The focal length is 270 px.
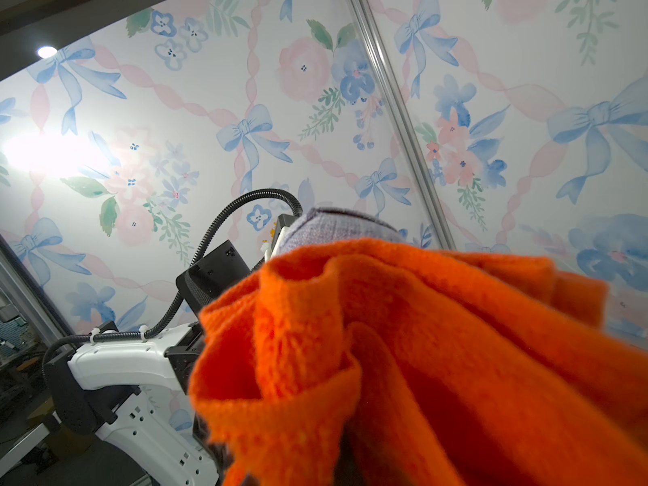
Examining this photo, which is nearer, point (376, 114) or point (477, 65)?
point (477, 65)

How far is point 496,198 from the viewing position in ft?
2.158

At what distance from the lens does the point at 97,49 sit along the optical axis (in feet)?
1.794

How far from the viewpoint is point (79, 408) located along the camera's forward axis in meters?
0.349

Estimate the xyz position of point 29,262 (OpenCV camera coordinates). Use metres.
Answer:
(-0.670, 0.042, 0.574)

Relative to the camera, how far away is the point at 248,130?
662 mm

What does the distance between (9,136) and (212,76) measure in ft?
1.445

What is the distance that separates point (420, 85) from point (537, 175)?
0.324m

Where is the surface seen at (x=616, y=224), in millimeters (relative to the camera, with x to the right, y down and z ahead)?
(480, -29, 481)

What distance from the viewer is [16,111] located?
52.7 cm

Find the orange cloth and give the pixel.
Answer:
(418, 358)

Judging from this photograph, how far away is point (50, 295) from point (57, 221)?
16.5 centimetres

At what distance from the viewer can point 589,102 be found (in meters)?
0.436

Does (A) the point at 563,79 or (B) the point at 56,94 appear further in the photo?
(B) the point at 56,94

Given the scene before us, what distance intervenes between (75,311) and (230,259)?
61.4cm

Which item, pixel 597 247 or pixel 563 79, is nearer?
pixel 563 79

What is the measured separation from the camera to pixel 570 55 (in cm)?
42.9

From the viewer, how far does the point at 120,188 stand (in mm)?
598
